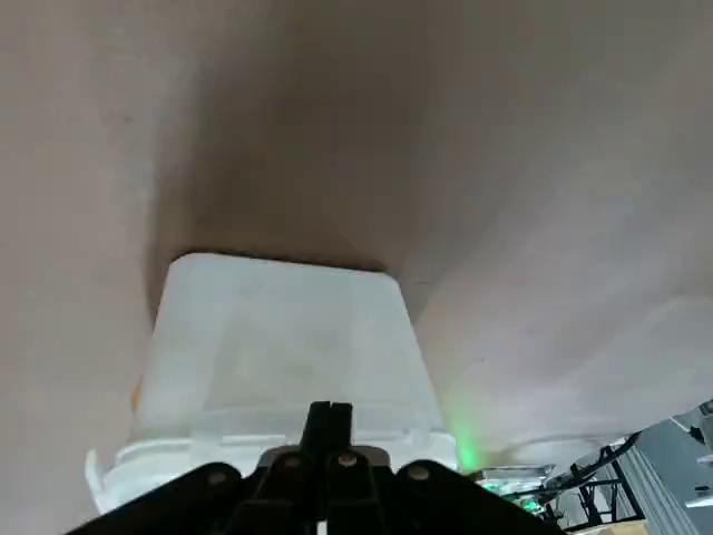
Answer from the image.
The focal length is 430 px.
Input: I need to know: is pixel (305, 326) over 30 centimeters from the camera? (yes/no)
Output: no
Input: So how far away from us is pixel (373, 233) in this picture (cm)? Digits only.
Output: 23.7
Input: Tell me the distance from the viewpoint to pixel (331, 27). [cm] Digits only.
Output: 15.0
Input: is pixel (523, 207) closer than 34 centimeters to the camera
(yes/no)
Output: yes
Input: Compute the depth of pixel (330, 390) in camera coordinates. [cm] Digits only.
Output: 19.2
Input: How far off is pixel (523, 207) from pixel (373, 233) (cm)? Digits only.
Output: 8.3
